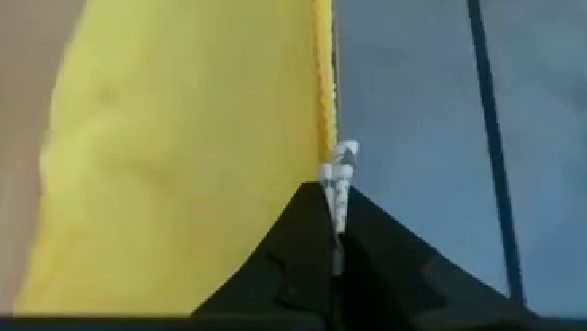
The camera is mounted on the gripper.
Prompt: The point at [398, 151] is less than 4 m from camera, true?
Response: Yes

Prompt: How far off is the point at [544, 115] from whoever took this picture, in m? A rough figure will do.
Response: 2.16 m

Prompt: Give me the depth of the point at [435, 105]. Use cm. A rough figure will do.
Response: 186 cm

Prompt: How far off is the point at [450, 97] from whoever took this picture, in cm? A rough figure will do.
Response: 191 cm

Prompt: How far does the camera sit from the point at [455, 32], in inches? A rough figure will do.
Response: 78 in

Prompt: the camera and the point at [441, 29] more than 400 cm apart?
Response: No

